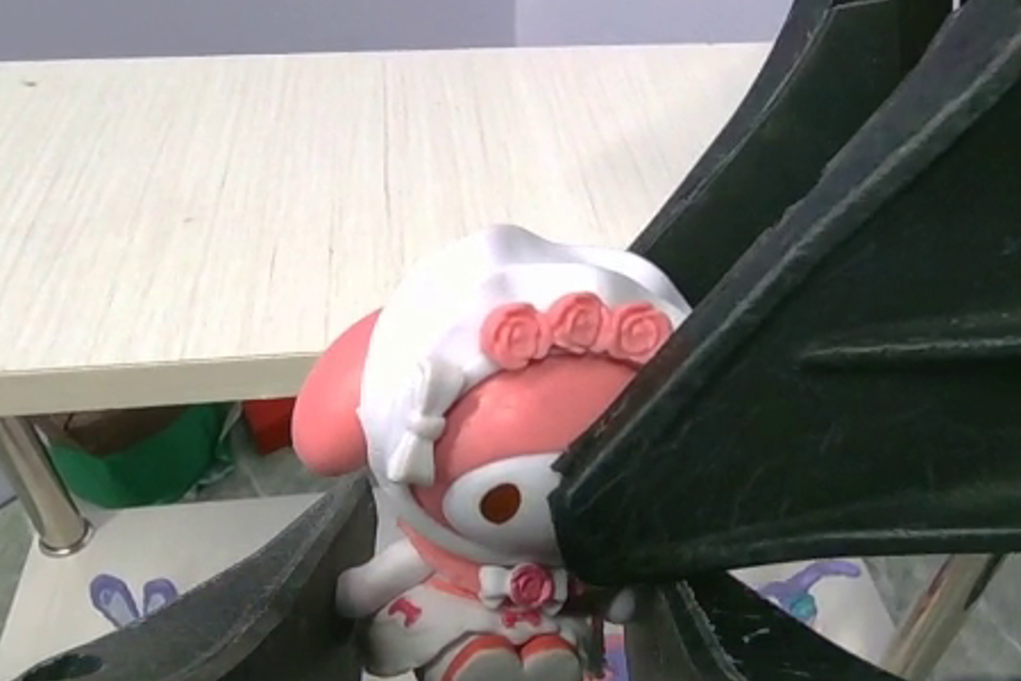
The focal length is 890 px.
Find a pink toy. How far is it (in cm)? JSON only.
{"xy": [509, 341], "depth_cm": 9.8}
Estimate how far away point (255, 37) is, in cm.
61.1
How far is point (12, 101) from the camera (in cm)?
33.8
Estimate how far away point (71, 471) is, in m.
0.579
